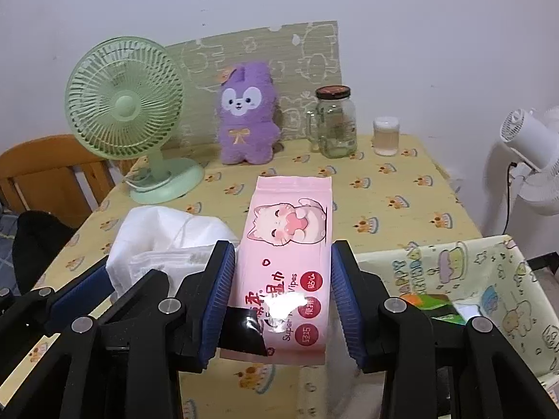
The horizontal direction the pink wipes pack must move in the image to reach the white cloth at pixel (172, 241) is left.
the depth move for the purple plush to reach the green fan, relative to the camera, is closer
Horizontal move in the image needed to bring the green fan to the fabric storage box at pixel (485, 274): right.
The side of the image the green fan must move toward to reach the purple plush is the right.
